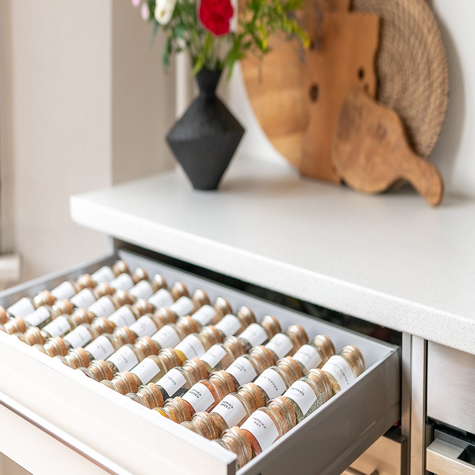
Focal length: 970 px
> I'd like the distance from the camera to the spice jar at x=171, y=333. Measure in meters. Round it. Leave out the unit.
1.31
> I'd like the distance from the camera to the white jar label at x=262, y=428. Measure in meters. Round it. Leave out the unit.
1.10
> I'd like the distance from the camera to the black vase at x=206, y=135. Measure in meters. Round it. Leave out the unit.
1.58
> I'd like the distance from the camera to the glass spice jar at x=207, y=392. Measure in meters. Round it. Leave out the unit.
1.16
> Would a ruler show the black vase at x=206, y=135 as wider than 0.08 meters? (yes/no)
Yes
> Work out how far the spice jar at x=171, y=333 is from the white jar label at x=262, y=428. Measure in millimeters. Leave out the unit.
253
